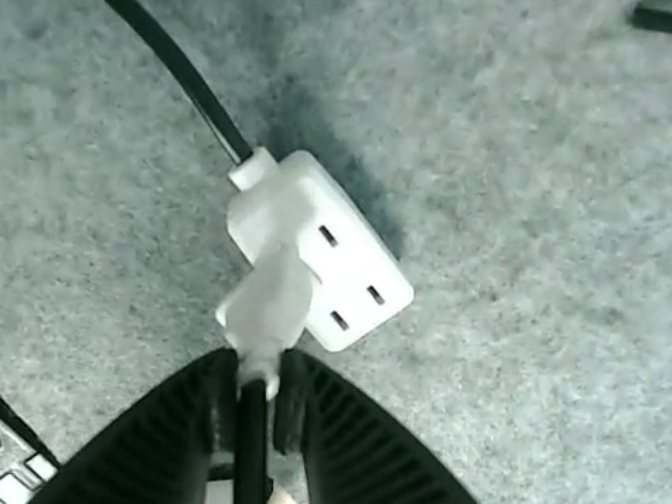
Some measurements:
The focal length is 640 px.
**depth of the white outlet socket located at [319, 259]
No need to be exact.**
Close to 6 in.

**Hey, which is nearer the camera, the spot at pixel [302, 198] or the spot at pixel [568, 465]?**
I'd say the spot at pixel [302, 198].

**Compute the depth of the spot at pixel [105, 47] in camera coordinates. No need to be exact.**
Around 6 in.

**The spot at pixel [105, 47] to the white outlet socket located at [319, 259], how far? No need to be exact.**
It comes to 3 in.

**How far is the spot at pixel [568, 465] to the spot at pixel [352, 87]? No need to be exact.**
6 in or so.

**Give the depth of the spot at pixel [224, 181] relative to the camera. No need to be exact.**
It's 7 in away.

